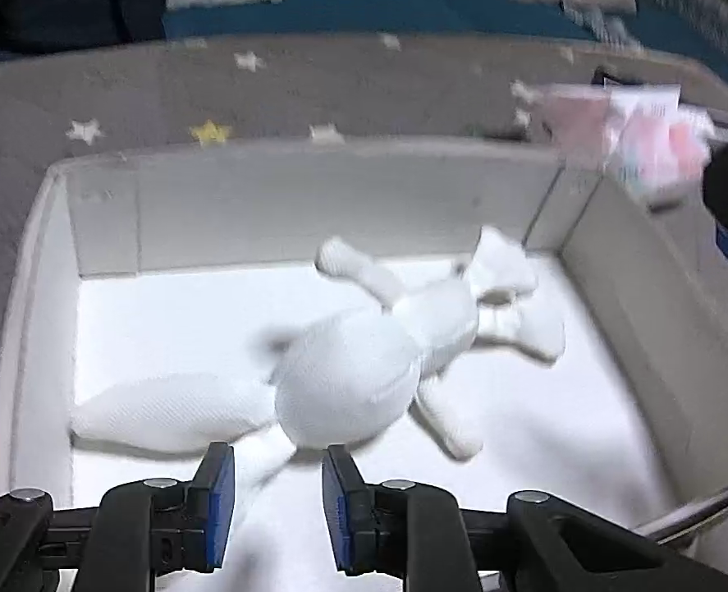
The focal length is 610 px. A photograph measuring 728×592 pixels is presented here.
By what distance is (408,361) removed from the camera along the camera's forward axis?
0.230 metres

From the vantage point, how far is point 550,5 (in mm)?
1647

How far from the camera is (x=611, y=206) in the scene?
0.312 m

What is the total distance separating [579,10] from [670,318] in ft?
5.687

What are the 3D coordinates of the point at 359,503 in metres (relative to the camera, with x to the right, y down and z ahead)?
(0.000, 0.038, 0.108)

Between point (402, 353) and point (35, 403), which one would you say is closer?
point (35, 403)

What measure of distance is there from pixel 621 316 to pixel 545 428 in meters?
0.082

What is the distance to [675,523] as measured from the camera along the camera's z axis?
17.5 centimetres

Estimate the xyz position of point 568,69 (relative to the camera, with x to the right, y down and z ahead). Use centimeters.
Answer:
(20.8, -22.3, 55.6)

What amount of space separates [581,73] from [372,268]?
435mm

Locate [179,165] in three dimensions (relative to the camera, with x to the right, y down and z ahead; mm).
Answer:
(-77, -56, 245)

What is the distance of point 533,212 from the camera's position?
0.324 metres

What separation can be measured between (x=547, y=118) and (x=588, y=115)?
38 millimetres

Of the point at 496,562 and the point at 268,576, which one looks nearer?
the point at 496,562

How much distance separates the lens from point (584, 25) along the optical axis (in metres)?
1.605

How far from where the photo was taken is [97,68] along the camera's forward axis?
416 millimetres

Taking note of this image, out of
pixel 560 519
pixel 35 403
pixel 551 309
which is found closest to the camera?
pixel 560 519

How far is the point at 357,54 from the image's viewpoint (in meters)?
0.485

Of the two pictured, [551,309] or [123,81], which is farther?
[123,81]

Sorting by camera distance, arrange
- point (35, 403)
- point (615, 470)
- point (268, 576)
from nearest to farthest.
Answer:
point (35, 403) < point (268, 576) < point (615, 470)

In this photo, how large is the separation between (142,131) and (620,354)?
1.043 feet

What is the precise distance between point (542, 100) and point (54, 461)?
0.364 meters

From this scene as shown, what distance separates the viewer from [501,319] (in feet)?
0.958
